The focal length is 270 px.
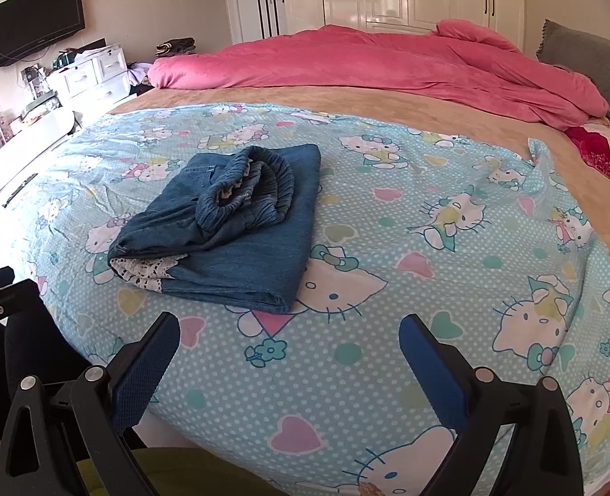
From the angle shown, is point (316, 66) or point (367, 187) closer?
point (367, 187)

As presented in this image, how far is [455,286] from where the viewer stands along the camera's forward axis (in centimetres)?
21.0

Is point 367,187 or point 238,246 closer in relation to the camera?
point 238,246

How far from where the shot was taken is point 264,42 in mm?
796

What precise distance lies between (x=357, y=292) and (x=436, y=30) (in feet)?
3.871

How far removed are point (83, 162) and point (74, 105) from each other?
121.4 cm

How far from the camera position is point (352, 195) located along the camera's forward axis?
1.020ft

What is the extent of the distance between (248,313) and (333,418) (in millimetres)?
99

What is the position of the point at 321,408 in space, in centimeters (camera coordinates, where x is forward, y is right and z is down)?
(15.5, 1.2, 10.4)

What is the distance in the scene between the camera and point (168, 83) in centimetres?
86.2

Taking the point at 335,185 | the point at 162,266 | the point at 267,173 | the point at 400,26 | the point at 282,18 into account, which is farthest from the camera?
the point at 282,18

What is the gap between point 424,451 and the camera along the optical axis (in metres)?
0.128

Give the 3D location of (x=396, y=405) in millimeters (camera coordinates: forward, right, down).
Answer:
(149, 61, 102)

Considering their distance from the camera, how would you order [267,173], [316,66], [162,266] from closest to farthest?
[162,266] → [267,173] → [316,66]

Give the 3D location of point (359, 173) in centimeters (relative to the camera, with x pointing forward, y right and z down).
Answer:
(34.6, 7.2, -9.7)

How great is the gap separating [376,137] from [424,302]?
31.9 cm

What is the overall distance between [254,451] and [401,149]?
1.392 ft

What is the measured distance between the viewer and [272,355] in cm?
17.9

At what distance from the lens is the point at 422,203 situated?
11.72 inches

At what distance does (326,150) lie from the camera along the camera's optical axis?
394mm

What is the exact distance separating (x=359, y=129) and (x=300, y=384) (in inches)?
16.40

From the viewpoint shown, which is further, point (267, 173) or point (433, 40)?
point (433, 40)

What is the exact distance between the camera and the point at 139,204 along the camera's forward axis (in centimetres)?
32.5
